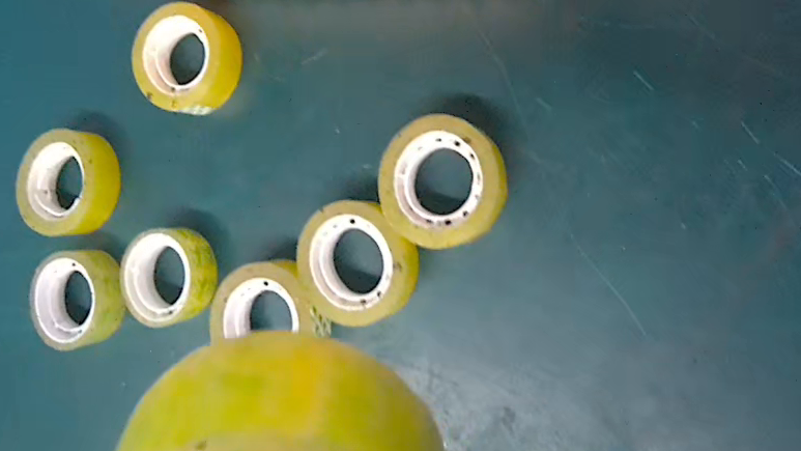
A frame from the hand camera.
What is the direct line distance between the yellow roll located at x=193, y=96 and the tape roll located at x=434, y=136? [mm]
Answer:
114 millimetres.
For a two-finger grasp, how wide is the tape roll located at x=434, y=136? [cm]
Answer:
5.0 centimetres.
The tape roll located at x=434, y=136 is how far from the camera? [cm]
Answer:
27.8 centimetres.
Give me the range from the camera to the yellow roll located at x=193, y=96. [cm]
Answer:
31.6 centimetres.
